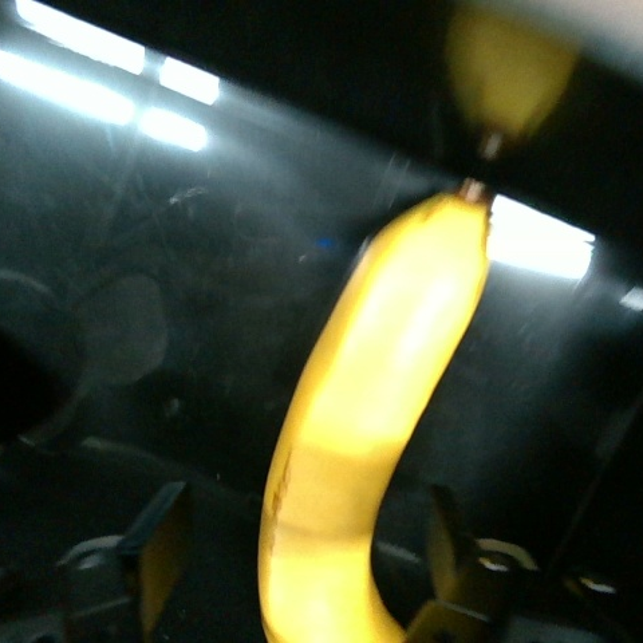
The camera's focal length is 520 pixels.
The Euclidean distance from the gripper fingertips to the banana @ [399, 318] is eight centimetres.
